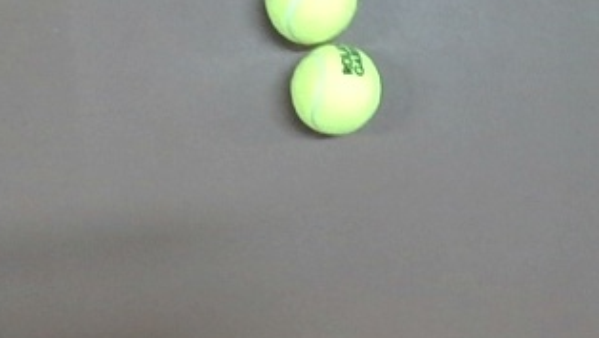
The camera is 61 cm above the floor.
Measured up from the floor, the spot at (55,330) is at 0 cm.
